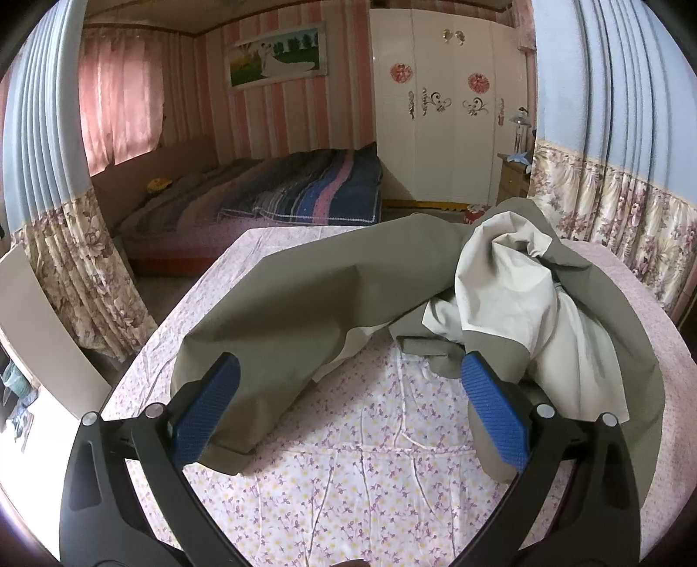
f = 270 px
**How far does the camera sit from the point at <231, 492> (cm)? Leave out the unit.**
17.5

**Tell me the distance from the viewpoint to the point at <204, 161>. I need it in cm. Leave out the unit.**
288.5

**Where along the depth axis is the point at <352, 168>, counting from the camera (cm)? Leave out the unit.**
202.8

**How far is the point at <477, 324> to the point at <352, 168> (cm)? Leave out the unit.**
205.3

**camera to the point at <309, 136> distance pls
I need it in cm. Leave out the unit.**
294.0

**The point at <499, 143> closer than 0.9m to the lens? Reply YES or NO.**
NO

